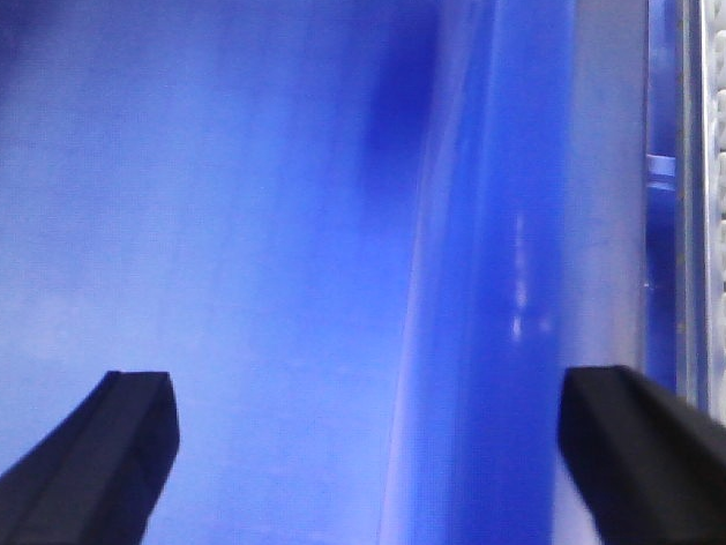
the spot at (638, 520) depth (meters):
0.08
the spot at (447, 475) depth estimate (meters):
0.13
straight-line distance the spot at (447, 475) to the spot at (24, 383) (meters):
0.19
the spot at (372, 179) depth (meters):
0.27
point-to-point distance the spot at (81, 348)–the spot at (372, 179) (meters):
0.15
